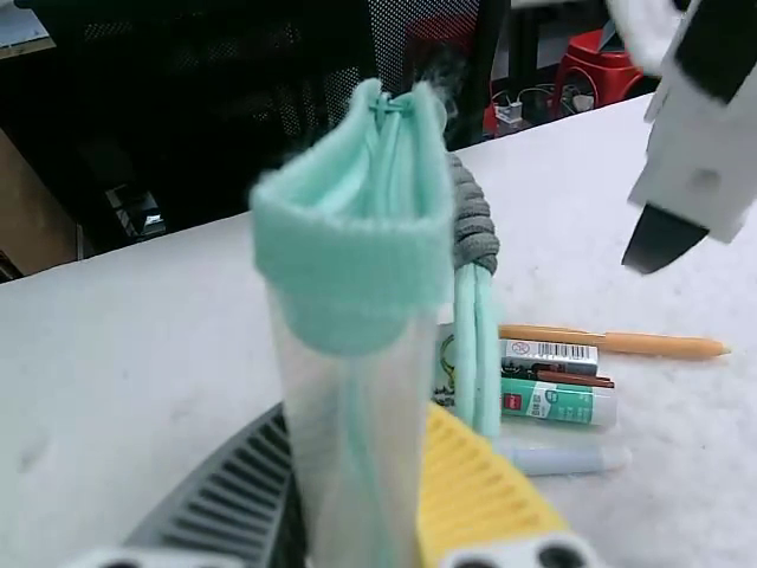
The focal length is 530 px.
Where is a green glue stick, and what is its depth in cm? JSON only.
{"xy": [537, 399], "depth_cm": 29.9}
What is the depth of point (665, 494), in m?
0.272
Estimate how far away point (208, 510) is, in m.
0.085
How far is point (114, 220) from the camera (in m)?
1.801
